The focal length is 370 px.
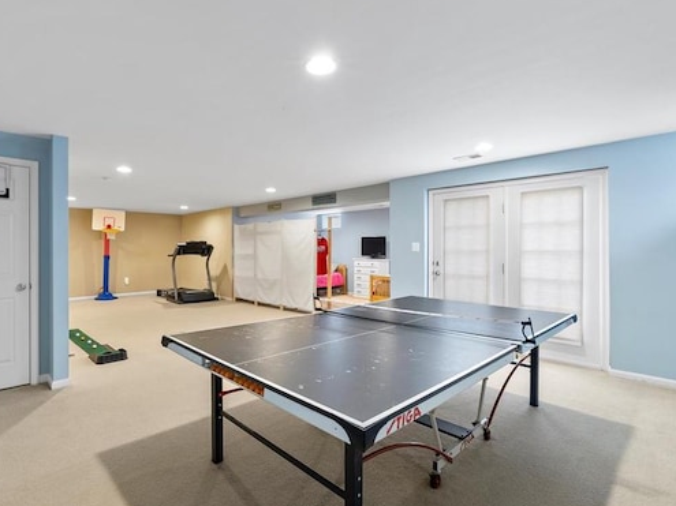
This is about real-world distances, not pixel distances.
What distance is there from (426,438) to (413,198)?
11.7 ft

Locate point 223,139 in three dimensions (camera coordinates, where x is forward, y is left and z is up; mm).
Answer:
(3466, 1112, 1088)

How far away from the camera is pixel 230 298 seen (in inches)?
352

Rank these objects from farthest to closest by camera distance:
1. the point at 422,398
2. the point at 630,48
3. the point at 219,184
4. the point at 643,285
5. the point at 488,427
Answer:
the point at 219,184 > the point at 643,285 > the point at 488,427 > the point at 630,48 > the point at 422,398

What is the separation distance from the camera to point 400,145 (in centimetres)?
380

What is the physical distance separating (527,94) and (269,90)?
5.74 feet

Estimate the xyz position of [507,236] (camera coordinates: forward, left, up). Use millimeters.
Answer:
(4659, -2018, 200)

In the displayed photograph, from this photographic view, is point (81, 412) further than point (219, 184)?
No

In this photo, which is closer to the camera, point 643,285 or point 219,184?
point 643,285

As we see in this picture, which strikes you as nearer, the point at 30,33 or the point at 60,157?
the point at 30,33

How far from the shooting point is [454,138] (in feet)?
11.8

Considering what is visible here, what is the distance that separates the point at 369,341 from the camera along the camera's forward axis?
2128 millimetres

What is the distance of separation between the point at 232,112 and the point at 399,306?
2.19m

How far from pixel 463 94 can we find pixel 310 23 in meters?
1.33

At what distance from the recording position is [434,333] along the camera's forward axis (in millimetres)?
2353

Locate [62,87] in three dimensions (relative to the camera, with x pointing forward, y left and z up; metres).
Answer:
(2.24, 1.78, 1.06)

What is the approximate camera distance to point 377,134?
343 cm

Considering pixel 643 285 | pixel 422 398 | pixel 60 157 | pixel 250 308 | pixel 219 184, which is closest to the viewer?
pixel 422 398

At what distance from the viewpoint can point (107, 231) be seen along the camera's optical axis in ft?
27.9

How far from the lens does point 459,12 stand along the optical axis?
5.45ft

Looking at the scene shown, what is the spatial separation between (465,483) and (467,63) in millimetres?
2328

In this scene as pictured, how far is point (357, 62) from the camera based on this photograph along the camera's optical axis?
6.77 feet

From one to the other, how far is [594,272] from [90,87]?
4.81 meters
